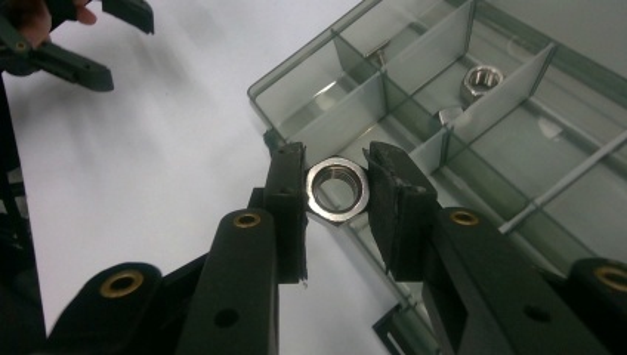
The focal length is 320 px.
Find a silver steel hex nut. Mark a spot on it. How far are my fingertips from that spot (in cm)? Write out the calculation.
Where the fingertips would meet: pixel (338, 196), depth ≈ 11.2 cm
Silver steel hex nut: pixel (336, 167), depth ≈ 10.4 cm
Forward = object depth − fingertip depth = 10.4 − 11.2 = -0.8 cm
Right of the fingertips ≈ -0.1 cm
Down from the fingertips ≈ -1.0 cm
Straight-line distance = √(forward² + right² + down²) = √((-0.8)² + (-0.1)² + (-1.0)²) = 1.3 cm
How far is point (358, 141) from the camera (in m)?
0.204
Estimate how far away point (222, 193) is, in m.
0.221
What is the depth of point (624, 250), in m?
0.144
